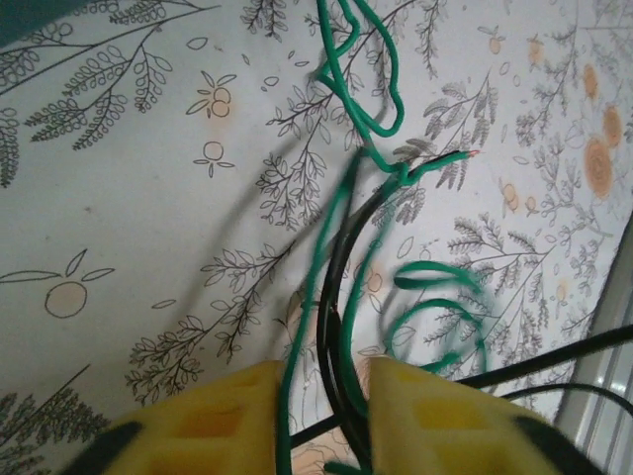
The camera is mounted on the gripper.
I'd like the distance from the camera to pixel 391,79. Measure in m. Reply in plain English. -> The camera sees pixel 391,79 at a depth of 0.147 m.
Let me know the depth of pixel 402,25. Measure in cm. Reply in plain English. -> In this image, the depth of pixel 402,25 is roughly 15.3 cm.
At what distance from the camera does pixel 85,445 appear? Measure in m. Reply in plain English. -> Pixel 85,445 is at a depth of 0.088 m.
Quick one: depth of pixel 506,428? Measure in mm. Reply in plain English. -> The camera sees pixel 506,428 at a depth of 61 mm.
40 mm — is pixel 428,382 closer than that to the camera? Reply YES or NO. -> NO
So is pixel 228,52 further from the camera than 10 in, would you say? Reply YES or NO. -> NO
